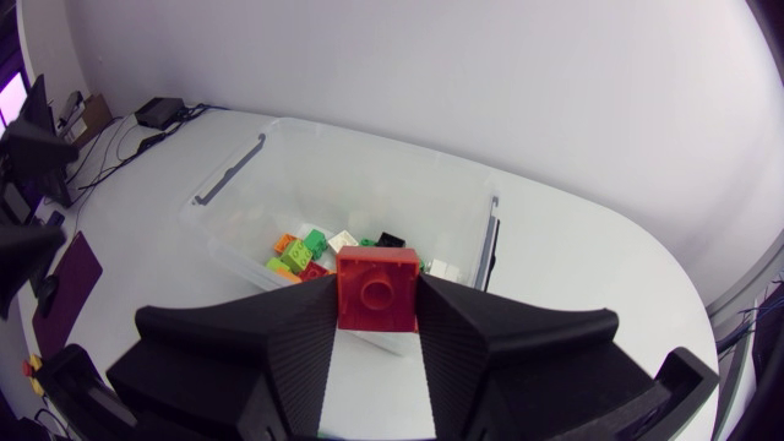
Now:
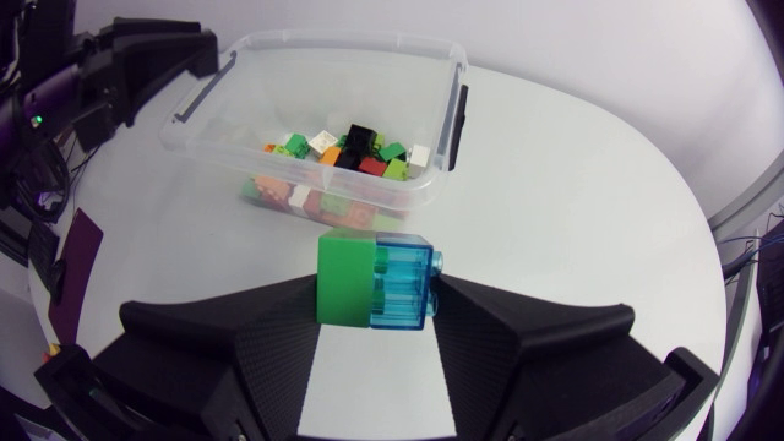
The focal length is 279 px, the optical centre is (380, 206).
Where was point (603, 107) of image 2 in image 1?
[614, 206]
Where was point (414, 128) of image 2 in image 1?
[440, 244]
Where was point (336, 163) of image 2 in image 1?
hidden
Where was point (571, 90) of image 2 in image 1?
[585, 191]
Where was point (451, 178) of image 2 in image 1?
hidden
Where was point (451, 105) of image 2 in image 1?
[484, 245]
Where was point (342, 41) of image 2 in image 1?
[378, 148]
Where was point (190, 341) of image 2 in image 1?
on the gripper
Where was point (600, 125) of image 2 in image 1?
[611, 228]
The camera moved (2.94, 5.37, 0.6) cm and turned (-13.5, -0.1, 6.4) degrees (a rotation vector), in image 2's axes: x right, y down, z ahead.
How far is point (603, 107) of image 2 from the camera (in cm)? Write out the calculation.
In image 1: (614, 206)
Lens distortion: too large to triangulate
Depth ≈ 45.2 cm
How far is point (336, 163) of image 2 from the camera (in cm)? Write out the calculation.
In image 1: hidden, so can't triangulate
Depth ≈ 35.5 cm
